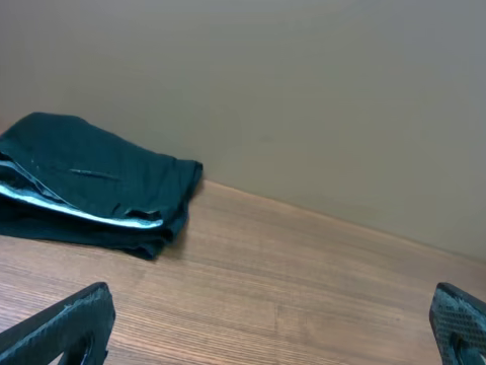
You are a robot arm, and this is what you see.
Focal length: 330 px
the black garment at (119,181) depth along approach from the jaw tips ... 34.5 centimeters
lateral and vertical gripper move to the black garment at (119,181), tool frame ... left: 21.9 centimeters, then down: 13.0 centimeters
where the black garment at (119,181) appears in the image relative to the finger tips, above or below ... above
